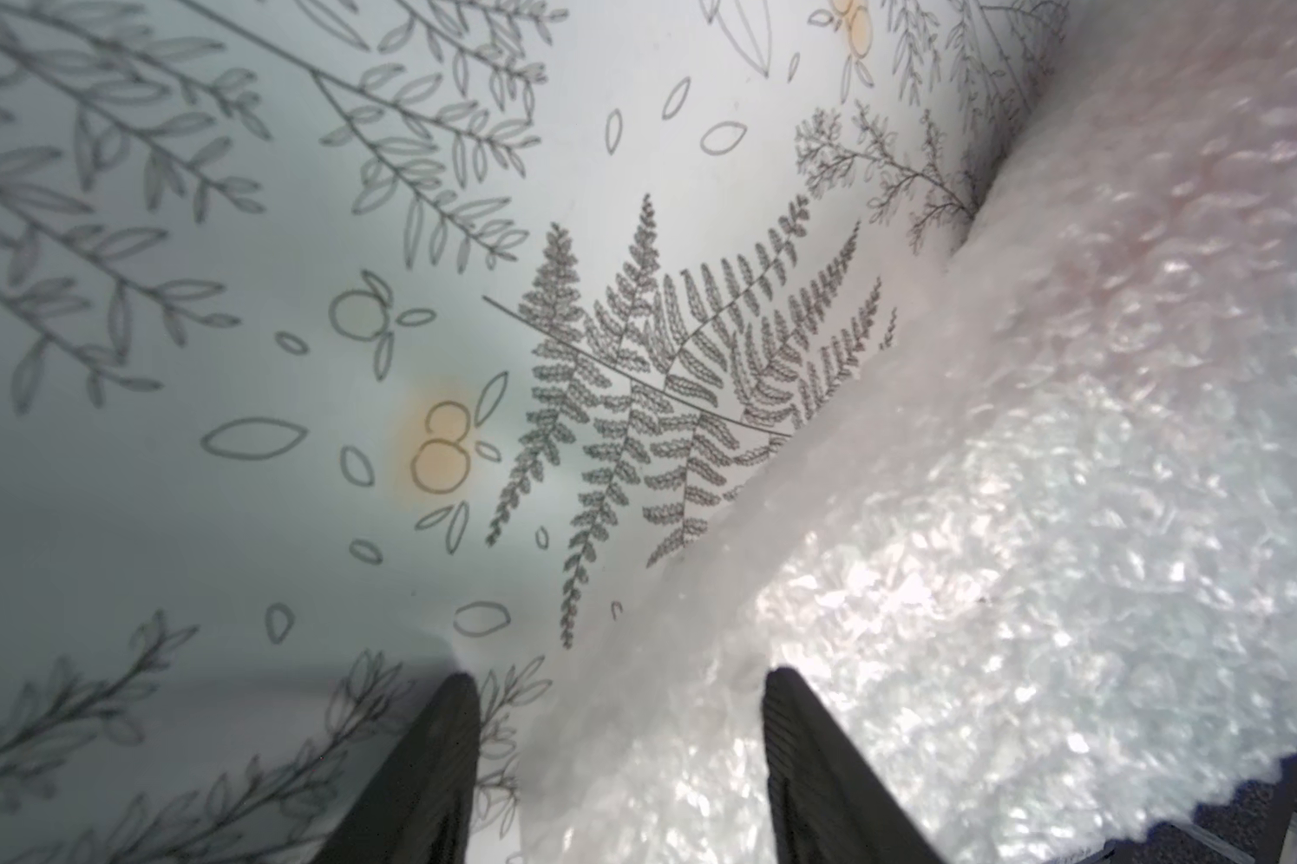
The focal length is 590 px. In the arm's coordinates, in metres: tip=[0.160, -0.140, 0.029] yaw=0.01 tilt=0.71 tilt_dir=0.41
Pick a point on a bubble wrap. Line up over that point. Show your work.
Bubble wrap: at (1053, 559)
Going straight down, the gripper lands at: (560, 641)
Offset right in the image: about 0.085 m
Offset up in the image: about 0.008 m
Image right, in the arm's axes = (cos(yaw), sin(yaw)) = (cos(0.01), sin(0.01)) = (1.000, 0.010)
Image up, in the arm's axes = (-sin(yaw), cos(yaw)) = (-0.010, 1.000)
Move = offset right * image right + offset up * image up = 0.085 * (1.000, 0.010) + 0.008 * (-0.010, 1.000) = (0.085, 0.009) m
Target = tip + move = (0.160, -0.140) + (0.085, 0.009) = (0.245, -0.131) m
Length of the move = sqrt(0.085^2 + 0.009^2) = 0.085 m
Already lined up (within 0.02 m)? 0.085 >= 0.02, so no
